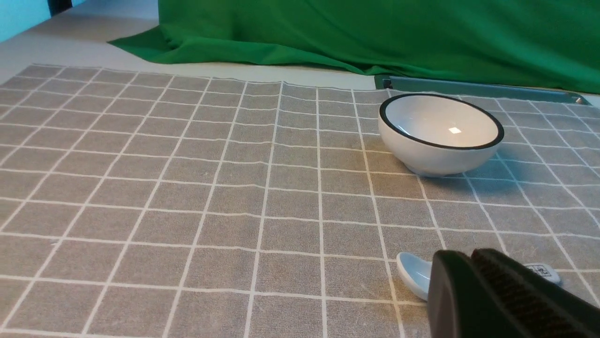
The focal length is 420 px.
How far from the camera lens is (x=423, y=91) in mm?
580

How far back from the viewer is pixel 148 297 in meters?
0.27

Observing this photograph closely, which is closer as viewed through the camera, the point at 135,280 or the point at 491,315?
the point at 491,315

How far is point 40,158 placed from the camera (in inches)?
15.37

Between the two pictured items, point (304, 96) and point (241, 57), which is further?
point (241, 57)

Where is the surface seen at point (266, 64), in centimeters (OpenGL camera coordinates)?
(-5.2, 16.1, -62.1)

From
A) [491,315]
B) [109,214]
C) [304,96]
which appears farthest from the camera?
[304,96]

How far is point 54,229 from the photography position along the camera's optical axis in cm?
31.9

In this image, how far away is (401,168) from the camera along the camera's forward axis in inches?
16.63

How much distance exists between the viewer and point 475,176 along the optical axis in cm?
42.1

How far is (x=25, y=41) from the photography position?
2.065 ft

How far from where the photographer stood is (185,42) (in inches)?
23.43

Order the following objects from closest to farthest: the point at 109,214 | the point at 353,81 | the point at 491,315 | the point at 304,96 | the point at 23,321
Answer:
the point at 491,315 < the point at 23,321 < the point at 109,214 < the point at 304,96 < the point at 353,81

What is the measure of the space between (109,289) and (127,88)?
31.9cm

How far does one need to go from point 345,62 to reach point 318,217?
0.35 metres

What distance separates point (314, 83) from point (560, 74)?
36.0 centimetres

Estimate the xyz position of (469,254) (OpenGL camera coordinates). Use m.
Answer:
(0.130, -0.062, -0.328)

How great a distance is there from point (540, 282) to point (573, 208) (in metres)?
0.35

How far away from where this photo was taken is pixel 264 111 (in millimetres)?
502

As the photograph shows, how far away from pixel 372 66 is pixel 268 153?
27.7cm

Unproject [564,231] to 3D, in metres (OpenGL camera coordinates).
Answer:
(0.221, -0.048, -0.358)

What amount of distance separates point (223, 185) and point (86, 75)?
0.30 metres

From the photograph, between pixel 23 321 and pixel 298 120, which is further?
pixel 298 120
